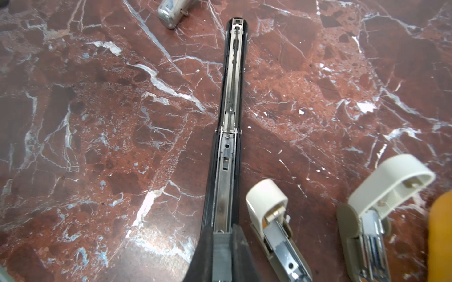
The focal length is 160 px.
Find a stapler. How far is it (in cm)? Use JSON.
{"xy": [266, 199], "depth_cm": 9.5}
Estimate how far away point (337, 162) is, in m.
0.172
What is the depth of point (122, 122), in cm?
19.0
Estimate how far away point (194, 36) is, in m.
0.227
